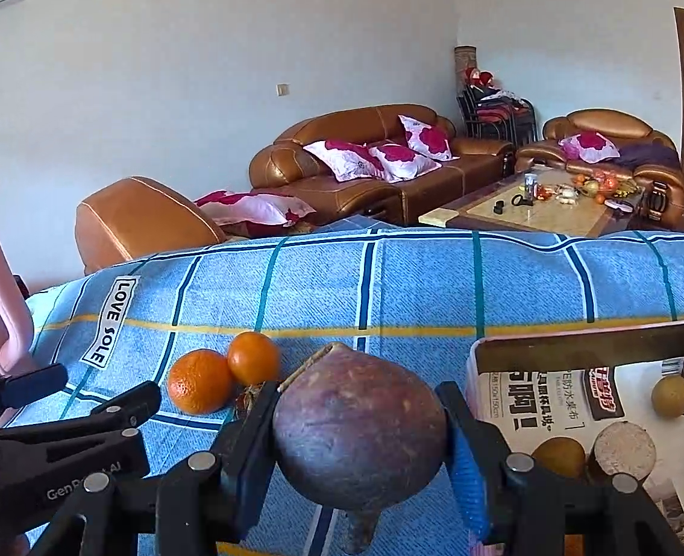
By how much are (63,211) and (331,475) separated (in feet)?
7.439

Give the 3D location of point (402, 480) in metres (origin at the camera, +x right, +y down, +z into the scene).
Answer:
(0.015, 0.050, 0.082)

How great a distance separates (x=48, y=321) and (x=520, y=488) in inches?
19.08

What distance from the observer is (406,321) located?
0.244 meters

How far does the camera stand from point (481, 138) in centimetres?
338.8

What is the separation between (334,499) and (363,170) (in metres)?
2.146

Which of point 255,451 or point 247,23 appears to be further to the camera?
point 247,23

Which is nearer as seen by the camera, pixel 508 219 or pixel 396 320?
pixel 396 320

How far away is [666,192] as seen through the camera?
6.407ft

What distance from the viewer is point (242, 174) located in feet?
7.907

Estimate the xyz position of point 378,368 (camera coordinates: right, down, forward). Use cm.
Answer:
(1.0, 2.5, 10.1)

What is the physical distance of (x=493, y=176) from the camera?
277.9 cm

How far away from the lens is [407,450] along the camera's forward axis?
0.273 feet

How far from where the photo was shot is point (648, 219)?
6.947ft

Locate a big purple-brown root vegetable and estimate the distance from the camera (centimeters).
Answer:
(360,430), 8.4 centimeters

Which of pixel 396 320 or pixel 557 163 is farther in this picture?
pixel 557 163

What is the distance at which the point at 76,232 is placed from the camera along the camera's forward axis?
1.419m

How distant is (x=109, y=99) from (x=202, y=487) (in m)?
2.343
